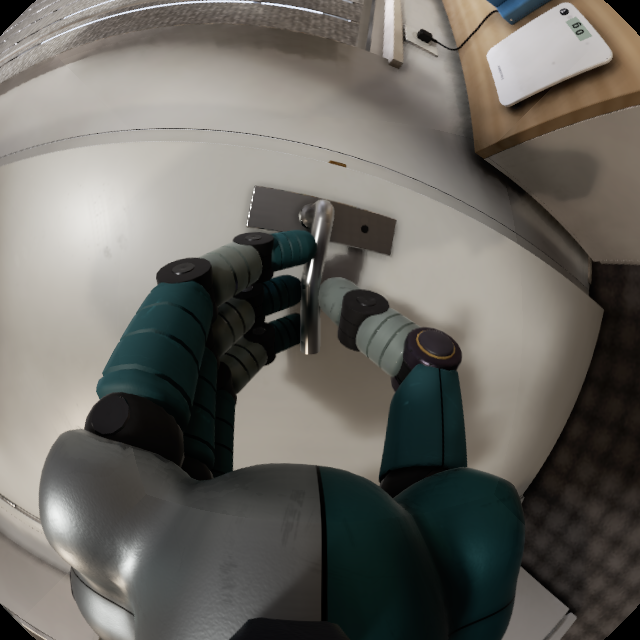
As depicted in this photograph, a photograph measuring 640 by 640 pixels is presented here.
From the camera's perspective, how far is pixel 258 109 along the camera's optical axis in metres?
0.263

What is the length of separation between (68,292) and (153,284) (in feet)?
0.390

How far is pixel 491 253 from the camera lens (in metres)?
0.299

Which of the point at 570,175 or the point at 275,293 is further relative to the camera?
the point at 570,175

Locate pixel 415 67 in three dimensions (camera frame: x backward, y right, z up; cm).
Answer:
(-30.6, 18.7, 49.5)

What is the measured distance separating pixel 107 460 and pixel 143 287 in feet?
0.761

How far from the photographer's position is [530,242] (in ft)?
1.381

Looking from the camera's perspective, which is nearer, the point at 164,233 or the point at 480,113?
the point at 164,233

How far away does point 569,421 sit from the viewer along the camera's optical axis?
0.568 m

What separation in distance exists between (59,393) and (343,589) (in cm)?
39.7

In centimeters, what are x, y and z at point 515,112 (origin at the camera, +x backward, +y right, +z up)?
(-21.7, 29.6, 31.4)

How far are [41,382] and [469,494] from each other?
17.35 inches

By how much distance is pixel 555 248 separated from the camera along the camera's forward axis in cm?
45.8

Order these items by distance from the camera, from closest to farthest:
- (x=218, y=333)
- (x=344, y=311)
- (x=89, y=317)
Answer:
(x=218, y=333) → (x=344, y=311) → (x=89, y=317)

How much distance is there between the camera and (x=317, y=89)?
276mm

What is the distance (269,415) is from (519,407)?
51.2cm

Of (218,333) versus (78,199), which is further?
(78,199)

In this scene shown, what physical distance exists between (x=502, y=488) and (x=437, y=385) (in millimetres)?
65

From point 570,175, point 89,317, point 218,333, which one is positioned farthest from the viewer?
point 570,175

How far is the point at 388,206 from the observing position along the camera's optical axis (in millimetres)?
251

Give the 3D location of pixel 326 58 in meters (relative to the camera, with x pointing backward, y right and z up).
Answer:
(-0.269, 0.011, 0.431)

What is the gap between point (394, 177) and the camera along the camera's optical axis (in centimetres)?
32.3

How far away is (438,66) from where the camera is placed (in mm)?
317
